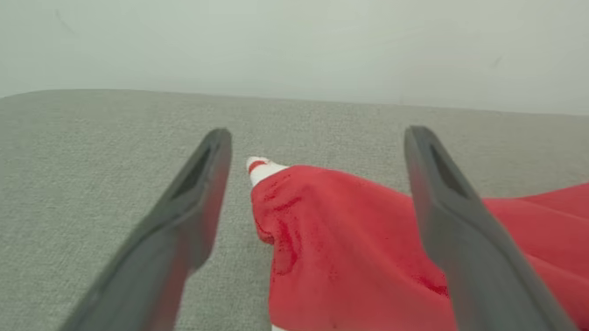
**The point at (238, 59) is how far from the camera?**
About 0.569 metres

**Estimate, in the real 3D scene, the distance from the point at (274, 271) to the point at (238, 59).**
About 0.429 metres

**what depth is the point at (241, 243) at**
About 0.253 metres

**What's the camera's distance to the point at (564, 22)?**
About 0.513 metres

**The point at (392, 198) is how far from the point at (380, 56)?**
About 0.405 metres

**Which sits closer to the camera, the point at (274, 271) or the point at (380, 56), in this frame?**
The point at (274, 271)

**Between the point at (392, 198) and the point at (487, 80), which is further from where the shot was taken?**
The point at (487, 80)

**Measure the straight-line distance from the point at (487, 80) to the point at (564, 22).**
About 0.119 metres

